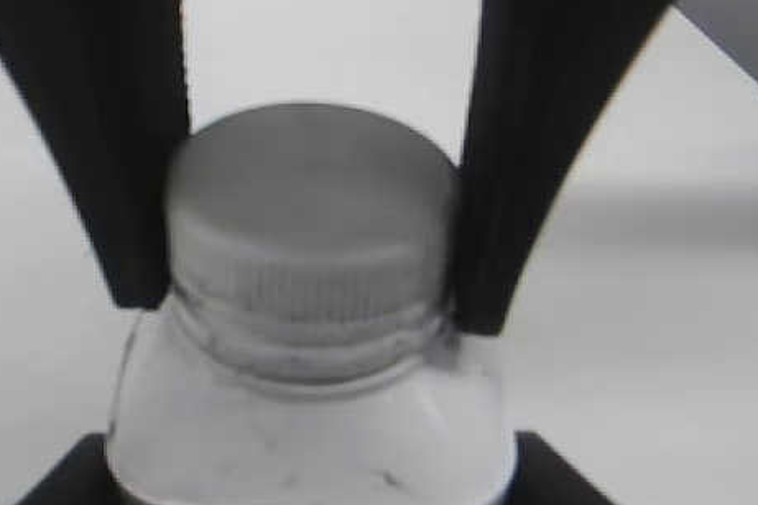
**Question:** Moving your eyes downward from the top of the picture, which do you hit first: the cap at (311, 209) or the bottle at (311, 441)?
**Answer:** the cap

**Question:** If detections are sorted by top-left-origin y in descending order, which comes first, the bottle at (311, 441) or the cap at (311, 209)?
**Answer:** the bottle

